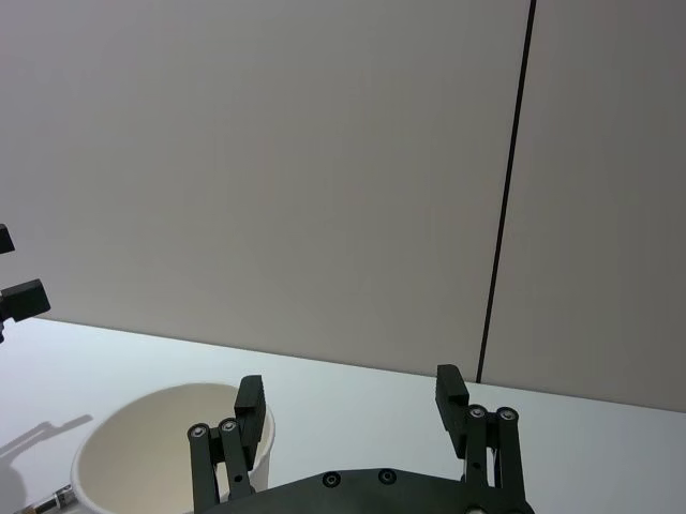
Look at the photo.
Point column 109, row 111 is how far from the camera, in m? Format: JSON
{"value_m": 0.426}
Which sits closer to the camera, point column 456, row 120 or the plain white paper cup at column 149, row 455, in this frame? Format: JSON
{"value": "plain white paper cup at column 149, row 455"}
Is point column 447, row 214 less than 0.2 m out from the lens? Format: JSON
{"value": false}
